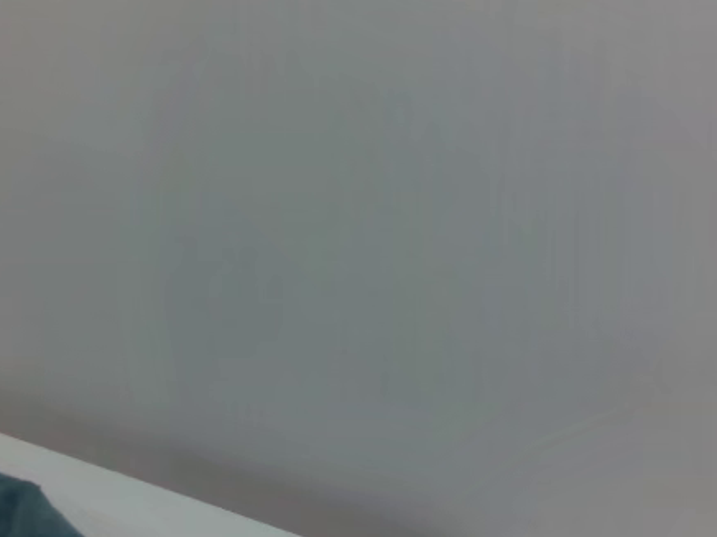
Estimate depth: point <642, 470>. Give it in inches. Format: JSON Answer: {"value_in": 15.5}
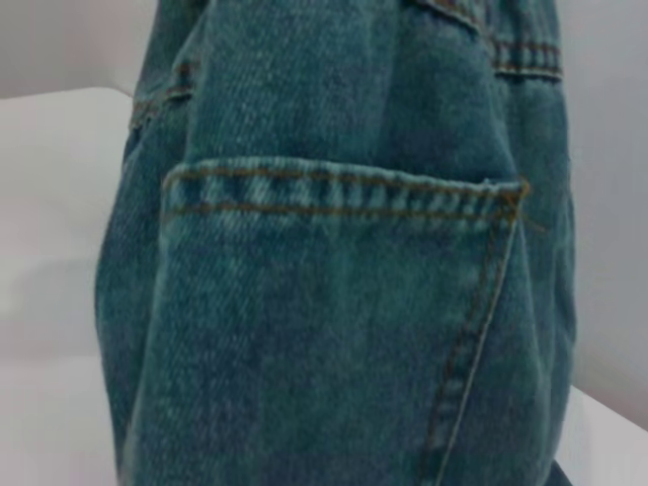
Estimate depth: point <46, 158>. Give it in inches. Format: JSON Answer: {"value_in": 21.5}
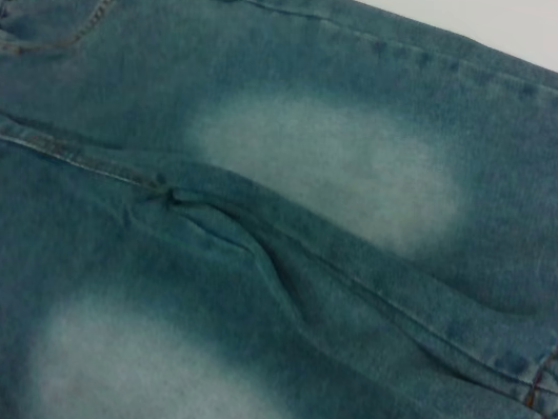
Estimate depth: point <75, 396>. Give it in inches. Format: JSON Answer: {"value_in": 13.5}
